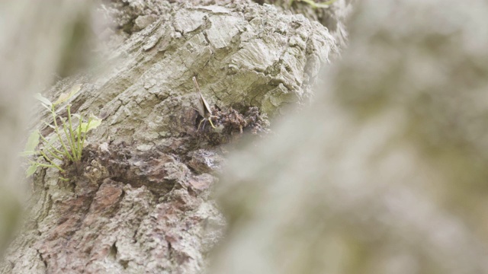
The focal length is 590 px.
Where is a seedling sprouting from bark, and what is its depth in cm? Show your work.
Location: (62, 135)
Edges: (28, 176), (81, 85)
Apparent span = √((81 - 28)² + (176 - 85)²) = 105 px
True span ≈ 8.0 cm
Distance = focal length · true span / apparent span = 590 · 8.0 / 105 = 45.0 cm
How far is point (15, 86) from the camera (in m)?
0.427
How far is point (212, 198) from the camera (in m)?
0.415
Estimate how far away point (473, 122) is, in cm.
31.4
